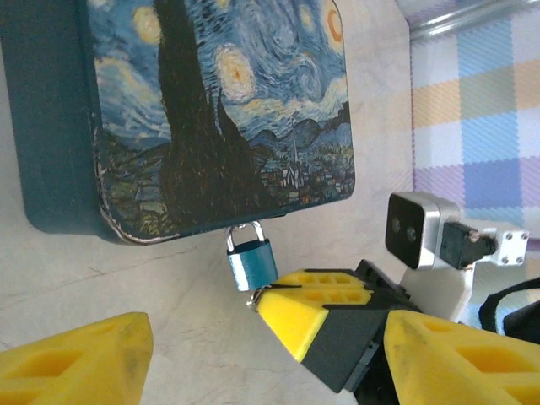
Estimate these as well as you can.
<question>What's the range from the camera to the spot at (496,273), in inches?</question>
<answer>About 23.2 inches</answer>
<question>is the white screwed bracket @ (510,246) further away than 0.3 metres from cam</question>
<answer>No</answer>
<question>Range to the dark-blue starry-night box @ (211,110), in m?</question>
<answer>About 0.122 metres</answer>
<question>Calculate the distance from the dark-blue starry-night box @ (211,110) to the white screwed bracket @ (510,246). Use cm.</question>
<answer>About 17.1 centimetres</answer>
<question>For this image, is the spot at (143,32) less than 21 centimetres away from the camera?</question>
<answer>Yes</answer>
